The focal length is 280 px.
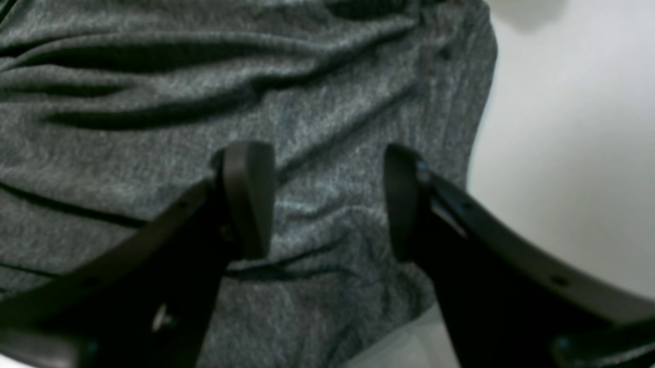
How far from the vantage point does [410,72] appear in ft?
0.59

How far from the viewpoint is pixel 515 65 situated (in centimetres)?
18.7

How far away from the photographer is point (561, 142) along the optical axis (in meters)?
0.18

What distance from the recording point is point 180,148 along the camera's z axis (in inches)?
6.26

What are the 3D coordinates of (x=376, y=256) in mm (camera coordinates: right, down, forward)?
(27, 41, 161)

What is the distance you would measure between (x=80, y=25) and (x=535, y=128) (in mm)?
297

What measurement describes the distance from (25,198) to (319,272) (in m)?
0.18

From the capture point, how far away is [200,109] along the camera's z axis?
0.17m

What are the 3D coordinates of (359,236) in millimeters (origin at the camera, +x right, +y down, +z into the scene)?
(17, 29, 159)

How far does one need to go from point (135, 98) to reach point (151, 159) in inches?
1.60

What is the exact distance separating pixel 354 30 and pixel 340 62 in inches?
0.90

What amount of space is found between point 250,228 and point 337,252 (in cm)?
8.3

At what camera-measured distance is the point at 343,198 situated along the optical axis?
0.15m

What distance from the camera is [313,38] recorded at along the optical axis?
18.0 centimetres

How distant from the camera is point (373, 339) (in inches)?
6.11

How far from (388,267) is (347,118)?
91 millimetres

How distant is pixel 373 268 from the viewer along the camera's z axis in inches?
6.30

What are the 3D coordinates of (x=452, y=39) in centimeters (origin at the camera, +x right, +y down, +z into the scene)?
(8.1, -9.5, 18.3)

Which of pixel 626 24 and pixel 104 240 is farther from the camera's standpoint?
pixel 626 24
